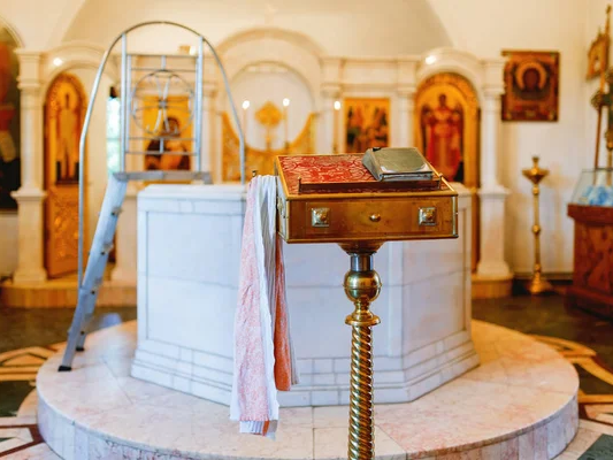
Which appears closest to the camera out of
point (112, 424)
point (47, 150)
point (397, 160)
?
point (397, 160)

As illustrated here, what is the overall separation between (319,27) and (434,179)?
7.44 m

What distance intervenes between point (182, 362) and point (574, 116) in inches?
265

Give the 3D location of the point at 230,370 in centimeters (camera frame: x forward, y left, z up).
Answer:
(348, 37, -68)

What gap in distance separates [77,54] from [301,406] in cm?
553

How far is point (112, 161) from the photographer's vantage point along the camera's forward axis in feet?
27.9

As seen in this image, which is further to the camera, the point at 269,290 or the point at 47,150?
the point at 47,150

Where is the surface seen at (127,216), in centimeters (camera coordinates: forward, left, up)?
(765, 191, 14)

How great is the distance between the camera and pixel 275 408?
238 cm

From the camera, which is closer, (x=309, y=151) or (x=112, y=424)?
(x=112, y=424)

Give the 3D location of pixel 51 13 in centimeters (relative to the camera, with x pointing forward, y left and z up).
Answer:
(793, 283, 240)

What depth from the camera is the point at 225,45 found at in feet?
26.2

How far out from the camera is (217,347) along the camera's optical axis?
141 inches

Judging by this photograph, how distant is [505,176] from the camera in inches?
341

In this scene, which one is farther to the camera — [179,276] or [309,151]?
[309,151]

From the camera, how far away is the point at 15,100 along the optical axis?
7996 mm

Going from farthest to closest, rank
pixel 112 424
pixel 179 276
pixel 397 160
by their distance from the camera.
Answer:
pixel 179 276, pixel 112 424, pixel 397 160

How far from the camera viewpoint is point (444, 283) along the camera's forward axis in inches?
157

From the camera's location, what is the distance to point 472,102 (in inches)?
324

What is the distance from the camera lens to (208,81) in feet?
25.5

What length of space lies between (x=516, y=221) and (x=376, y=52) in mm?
2772

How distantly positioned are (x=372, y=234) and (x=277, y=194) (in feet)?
1.47

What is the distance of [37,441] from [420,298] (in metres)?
2.04
